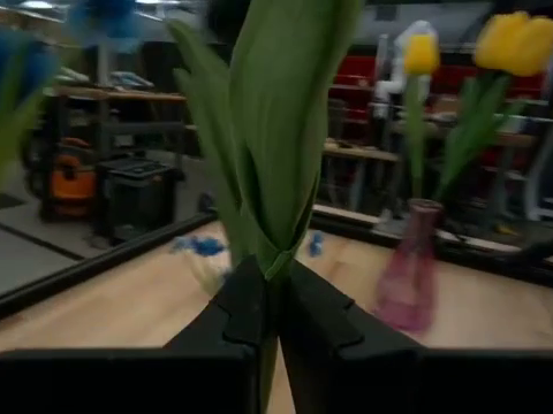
the yellow tulip at <422, 51> breadth: 37 mm
depth reading for the pink vase at <406, 285>: 422 mm
